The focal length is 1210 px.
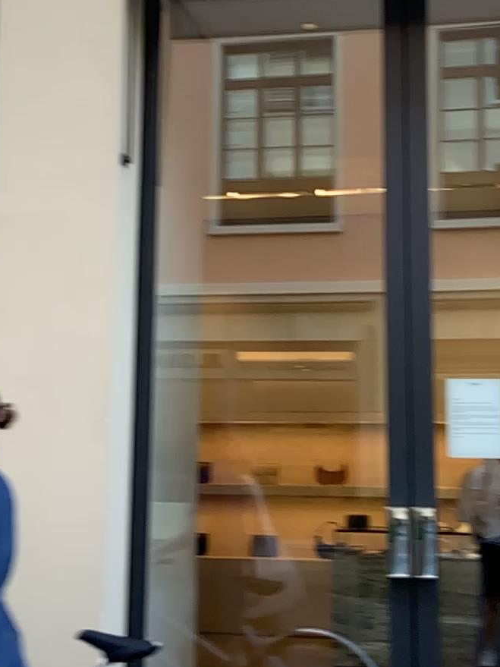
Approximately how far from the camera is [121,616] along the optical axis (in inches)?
182

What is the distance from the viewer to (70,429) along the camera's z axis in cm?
467

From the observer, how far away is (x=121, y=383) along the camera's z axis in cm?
467

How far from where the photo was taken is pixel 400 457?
469 cm

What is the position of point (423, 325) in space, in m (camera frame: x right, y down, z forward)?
(0.68, -0.03, 4.73)

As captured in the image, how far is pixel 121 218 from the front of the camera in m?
4.75

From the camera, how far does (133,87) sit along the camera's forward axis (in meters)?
4.85

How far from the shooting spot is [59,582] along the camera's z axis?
4.65 meters

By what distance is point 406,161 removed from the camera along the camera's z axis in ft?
15.6

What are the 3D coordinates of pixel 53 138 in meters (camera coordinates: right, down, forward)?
(-0.79, -0.78, 4.82)

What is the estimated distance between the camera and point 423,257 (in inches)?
188

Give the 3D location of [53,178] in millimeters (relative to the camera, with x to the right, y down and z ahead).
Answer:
(-782, -617, 4797)
